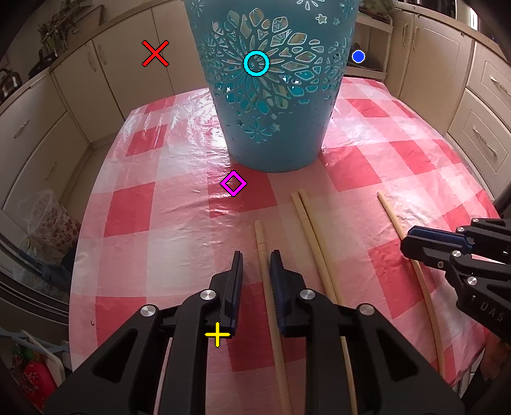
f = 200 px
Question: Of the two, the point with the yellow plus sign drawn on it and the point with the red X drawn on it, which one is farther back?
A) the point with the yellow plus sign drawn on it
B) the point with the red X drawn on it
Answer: B)

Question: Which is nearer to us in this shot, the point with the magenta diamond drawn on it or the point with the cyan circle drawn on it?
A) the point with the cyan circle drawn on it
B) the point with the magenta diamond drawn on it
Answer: A)

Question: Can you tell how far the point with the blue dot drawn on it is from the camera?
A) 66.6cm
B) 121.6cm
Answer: A)

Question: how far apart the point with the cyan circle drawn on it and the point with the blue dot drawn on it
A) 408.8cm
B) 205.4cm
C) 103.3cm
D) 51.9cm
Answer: C)

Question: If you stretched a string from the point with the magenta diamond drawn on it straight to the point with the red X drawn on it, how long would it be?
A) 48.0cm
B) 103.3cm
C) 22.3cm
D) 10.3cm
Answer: B)

